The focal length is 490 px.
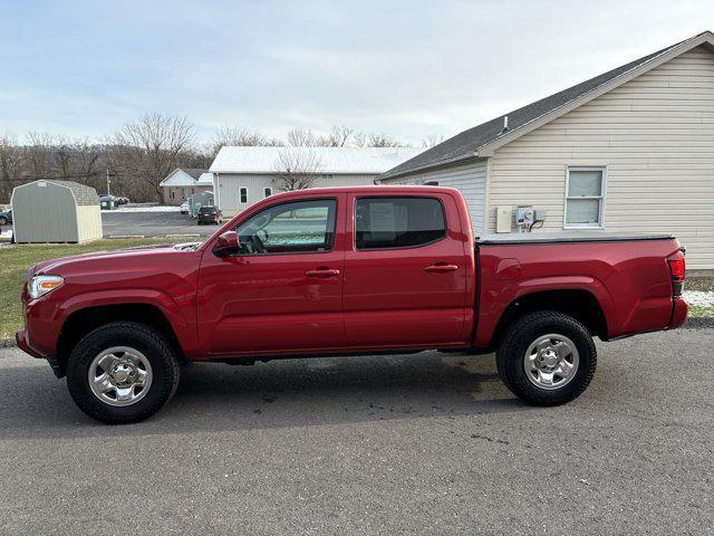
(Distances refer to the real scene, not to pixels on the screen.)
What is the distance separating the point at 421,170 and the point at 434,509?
14.3 meters

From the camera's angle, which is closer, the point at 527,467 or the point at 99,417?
the point at 527,467

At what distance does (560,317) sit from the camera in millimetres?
4188

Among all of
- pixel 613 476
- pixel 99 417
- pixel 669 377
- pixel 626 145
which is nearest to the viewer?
pixel 613 476

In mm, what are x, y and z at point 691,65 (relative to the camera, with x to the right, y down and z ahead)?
(7227, -4380, 10539)

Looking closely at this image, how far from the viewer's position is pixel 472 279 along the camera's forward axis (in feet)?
13.4

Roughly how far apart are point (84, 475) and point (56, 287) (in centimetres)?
149

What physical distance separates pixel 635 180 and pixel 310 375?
9.39 m

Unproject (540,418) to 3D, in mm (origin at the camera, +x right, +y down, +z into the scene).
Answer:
(1518, 1241, 4031)

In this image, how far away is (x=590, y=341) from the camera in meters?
4.15

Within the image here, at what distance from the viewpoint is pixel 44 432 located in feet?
12.7

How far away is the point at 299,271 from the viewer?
3977 millimetres

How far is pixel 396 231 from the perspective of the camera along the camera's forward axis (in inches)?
164

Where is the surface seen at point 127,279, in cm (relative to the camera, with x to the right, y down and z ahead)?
(-183, 9, 389)

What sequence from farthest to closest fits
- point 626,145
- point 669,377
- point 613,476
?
1. point 626,145
2. point 669,377
3. point 613,476

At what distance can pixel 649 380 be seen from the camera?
4840 millimetres

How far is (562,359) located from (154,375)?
11.3ft

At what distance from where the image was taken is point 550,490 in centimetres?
299

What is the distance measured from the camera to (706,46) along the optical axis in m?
10.3

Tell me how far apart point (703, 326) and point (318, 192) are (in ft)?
19.5

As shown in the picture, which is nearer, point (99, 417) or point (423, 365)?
point (99, 417)

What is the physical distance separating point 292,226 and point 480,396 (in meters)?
2.33

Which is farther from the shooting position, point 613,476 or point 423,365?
point 423,365
